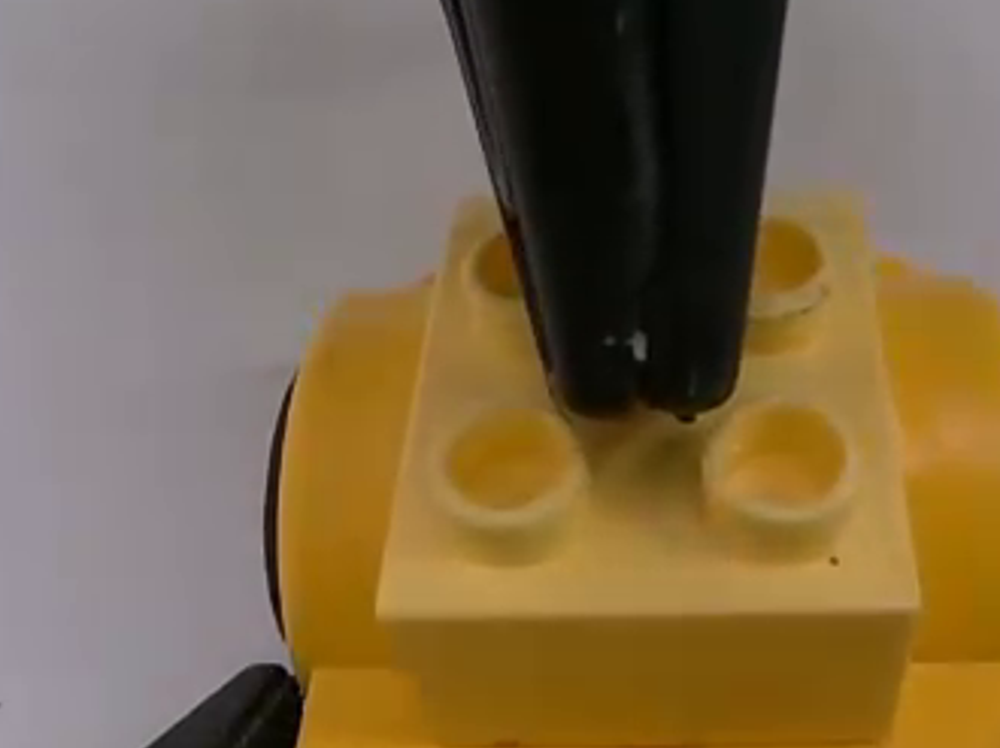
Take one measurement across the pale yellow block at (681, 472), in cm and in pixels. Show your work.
Actual size ≈ 3.3 cm
Opposite edges: (399, 477), (902, 469)
Apparent size = √((902 - 399)² + (477 - 469)²) = 503 px
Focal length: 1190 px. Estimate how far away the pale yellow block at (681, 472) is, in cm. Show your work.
Depth = focal length · actual size / apparent size = 1190 · 3.3 / 503 = 7.8 cm
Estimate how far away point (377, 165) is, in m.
0.15
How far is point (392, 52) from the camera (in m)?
0.17
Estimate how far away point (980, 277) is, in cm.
13.5
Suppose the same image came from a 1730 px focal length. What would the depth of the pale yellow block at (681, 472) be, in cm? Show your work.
Depth = focal length · actual size / apparent size = 1730 · 3.3 / 503 = 11.3 cm
